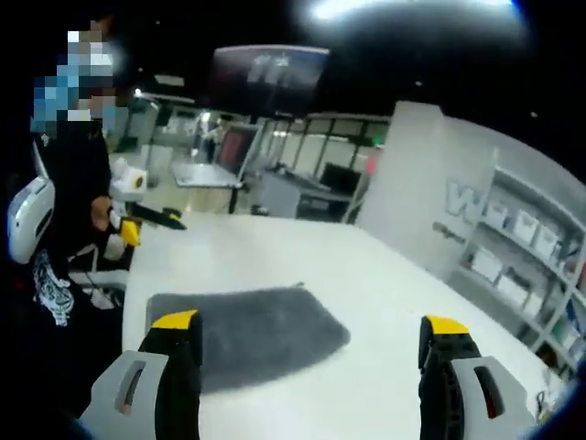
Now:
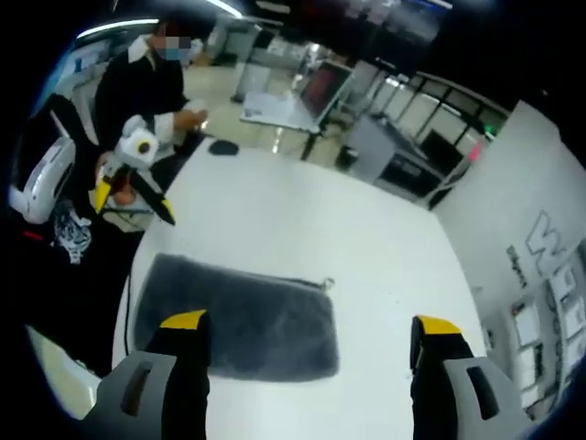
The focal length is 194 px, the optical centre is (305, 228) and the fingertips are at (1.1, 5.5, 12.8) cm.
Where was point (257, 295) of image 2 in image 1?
[252, 304]
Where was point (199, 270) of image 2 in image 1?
[193, 299]
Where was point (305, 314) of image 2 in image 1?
[297, 304]
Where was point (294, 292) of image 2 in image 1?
[280, 293]
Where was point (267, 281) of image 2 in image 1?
[255, 291]
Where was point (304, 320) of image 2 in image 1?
[299, 308]
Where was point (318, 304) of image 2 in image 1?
[303, 296]
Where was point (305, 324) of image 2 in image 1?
[302, 311]
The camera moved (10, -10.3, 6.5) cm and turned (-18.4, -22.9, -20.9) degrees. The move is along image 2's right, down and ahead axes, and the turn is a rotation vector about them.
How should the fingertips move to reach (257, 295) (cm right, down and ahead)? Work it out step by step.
In image 1: (252, 304)
Lens distortion: small
With the camera's turn undone = (252, 304) rotated by (18.4, 22.9, 20.9) degrees = (320, 229)
Shift in y = 229 - 295 = -66 px
Pixels from centre = 229 - 228 = 1 px
Depth = (focal length * move down - pixels from centre * move ahead) / shift = (194 * (-10.3) - 1 * 6.5) / (-66) = (-1998.2 - 6.5) / (-66) = -2004.7 / (-66) = 30.4 cm
Right of the camera: about -8.0 cm
Down from the camera: about 11.2 cm
From the fingertips = (right, down, depth) - fingertips = (-8.0, 11.2, 30.4) - (1.1, 5.5, 12.8) = (-9.1, 5.7, 17.6) cm
Between the fingers? no
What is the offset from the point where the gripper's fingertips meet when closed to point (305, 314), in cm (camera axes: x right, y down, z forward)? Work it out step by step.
In image 1: (297, 304)
Lens distortion: small
With the camera's turn undone = (297, 304) rotated by (18.4, 22.9, 20.9) degrees = (359, 247)
Shift in y = 247 - 314 = -67 px
Pixels from centre = 247 - 228 = 19 px
Depth = (focal length * move down - pixels from centre * move ahead) / shift = (194 * (-10.3) - 19 * 6.5) / (-67) = (-1998.2 - 123.5) / (-67) = -2121.7 / (-67) = 31.7 cm
Right of the camera: about -0.1 cm
Down from the camera: about 15.0 cm
From the fingertips = (right, down, depth) - fingertips = (-0.1, 15.0, 31.7) - (1.1, 5.5, 12.8) = (-1.2, 9.5, 18.9) cm
Between the fingers? no
